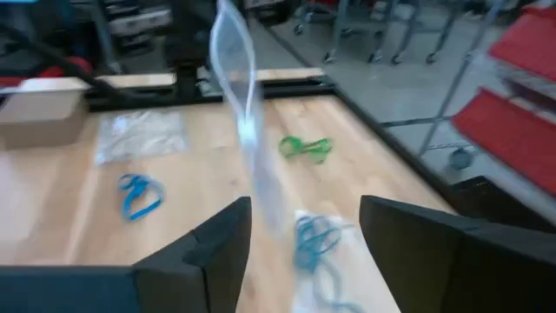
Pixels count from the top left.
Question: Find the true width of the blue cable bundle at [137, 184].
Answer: 50 mm

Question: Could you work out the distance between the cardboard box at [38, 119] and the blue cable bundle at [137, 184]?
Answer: 206 mm

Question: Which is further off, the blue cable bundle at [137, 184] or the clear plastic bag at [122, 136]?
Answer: the clear plastic bag

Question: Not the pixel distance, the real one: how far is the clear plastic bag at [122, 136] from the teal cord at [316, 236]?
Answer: 394 mm

